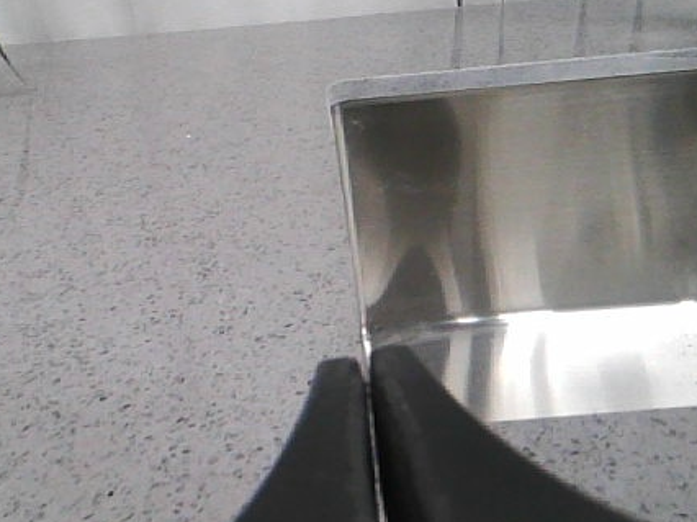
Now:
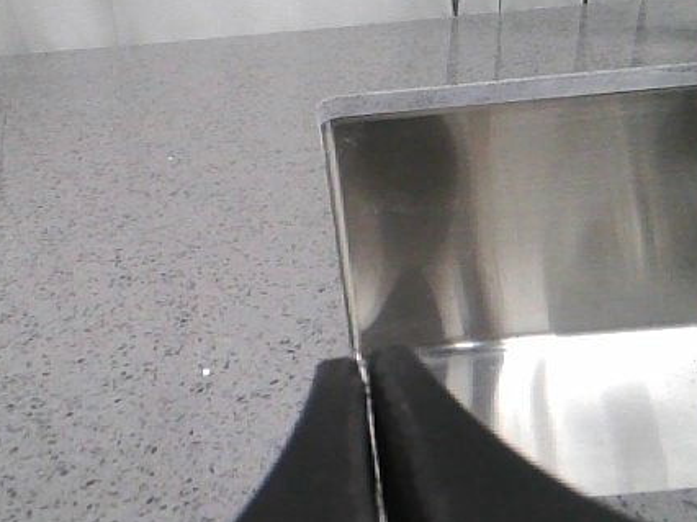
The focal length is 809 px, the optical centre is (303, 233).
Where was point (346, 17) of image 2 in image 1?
[354, 7]
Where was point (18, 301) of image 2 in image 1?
[54, 259]
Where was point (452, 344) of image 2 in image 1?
[454, 319]
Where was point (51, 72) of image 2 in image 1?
[73, 59]
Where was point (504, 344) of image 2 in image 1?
[505, 319]
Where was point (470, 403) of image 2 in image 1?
[470, 377]
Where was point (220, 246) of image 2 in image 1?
[237, 212]
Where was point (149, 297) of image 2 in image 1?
[173, 255]
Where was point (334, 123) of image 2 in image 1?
[343, 106]
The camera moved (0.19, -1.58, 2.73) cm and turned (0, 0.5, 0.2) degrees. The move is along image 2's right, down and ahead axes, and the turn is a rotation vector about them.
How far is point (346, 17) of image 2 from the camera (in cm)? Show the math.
Match in image 1: (354, 7)
Lens distortion: small
Without the rotation = (354, 7) rotated by (0, -0.5, -0.2) degrees = (346, 7)
Parallax in y = 7 - 17 = -10 px
Pixels from centre = 7 - 233 = -226 px
Depth = (focal length * move down - pixels from centre * move ahead) / parallax = (809 * (-1.58) - (-226) * 2.73) / (-10) = (-1278.22 - (-616.98)) / (-10) = -661.24 / (-10) = 66.1 cm
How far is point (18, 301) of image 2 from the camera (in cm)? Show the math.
Match in image 1: (54, 259)
Lens distortion: small
Without the rotation = (54, 259) rotated by (0, -0.5, -0.2) degrees = (46, 260)
Parallax in y = 260 - 301 = -41 px
Pixels from centre = 260 - 233 = 27 px
Depth = (focal length * move down - pixels from centre * move ahead) / parallax = (809 * (-1.58) - 27 * 2.73) / (-41) = (-1278.22 - 73.71) / (-41) = -1351.93 / (-41) = 33.0 cm
